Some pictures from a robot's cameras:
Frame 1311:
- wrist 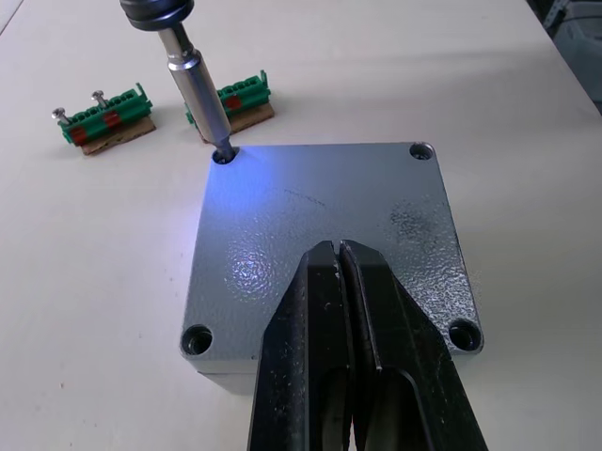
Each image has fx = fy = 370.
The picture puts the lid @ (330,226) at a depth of 11 centimeters.
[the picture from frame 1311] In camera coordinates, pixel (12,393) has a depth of 15 centimeters.
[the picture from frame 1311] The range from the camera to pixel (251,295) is 10 centimeters.
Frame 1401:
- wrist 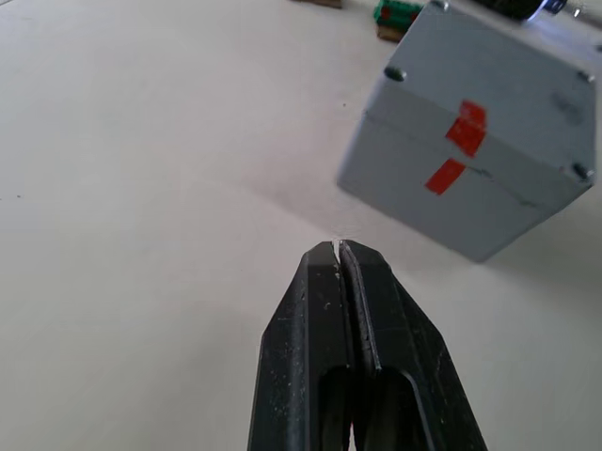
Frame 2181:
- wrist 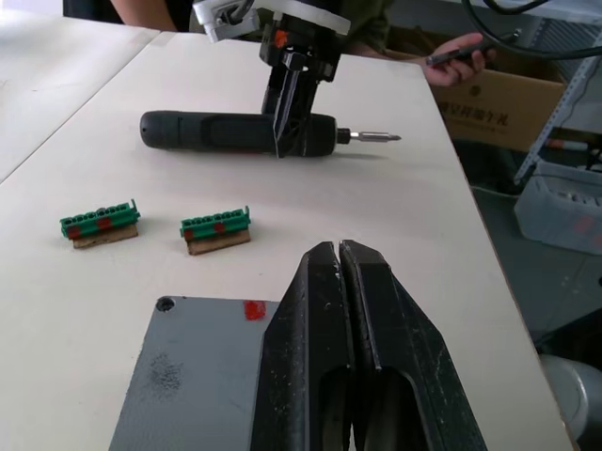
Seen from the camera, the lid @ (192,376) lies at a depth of 14 centimeters.
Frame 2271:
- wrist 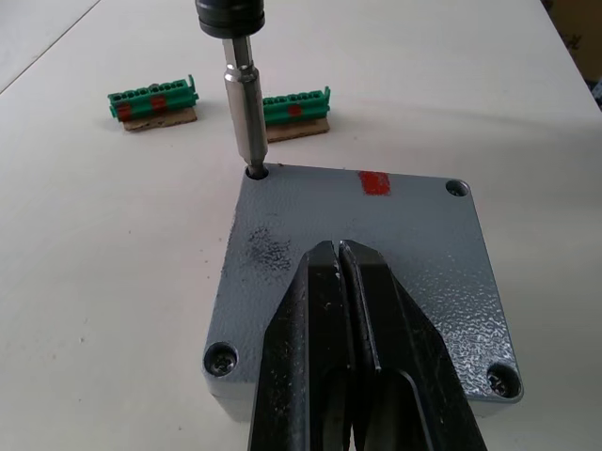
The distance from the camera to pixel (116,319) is 15 centimeters.
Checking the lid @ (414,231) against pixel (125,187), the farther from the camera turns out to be pixel (125,187).
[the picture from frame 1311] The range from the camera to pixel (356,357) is 7 centimeters.
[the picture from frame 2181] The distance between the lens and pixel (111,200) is 29 centimeters.
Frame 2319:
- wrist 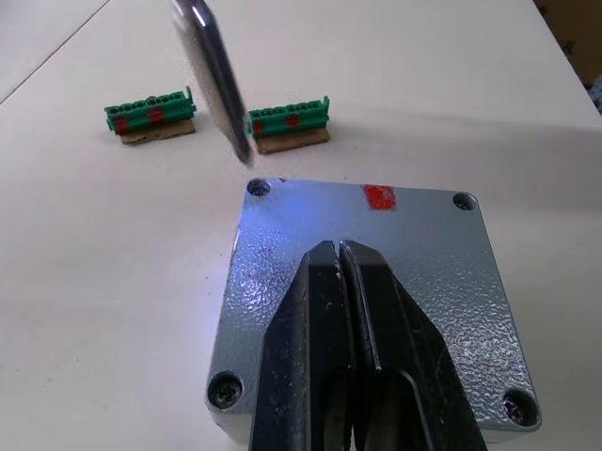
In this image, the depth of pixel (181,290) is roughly 16 centimeters.
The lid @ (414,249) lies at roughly 11 centimeters from the camera.
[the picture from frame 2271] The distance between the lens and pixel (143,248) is 17 centimeters.
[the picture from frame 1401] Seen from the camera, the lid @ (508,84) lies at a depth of 14 centimeters.
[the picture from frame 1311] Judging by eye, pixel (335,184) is 12 centimeters from the camera.
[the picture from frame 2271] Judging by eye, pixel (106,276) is 16 centimeters from the camera.
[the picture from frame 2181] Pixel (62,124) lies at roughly 36 centimeters from the camera.
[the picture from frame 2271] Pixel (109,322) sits 15 centimeters from the camera.
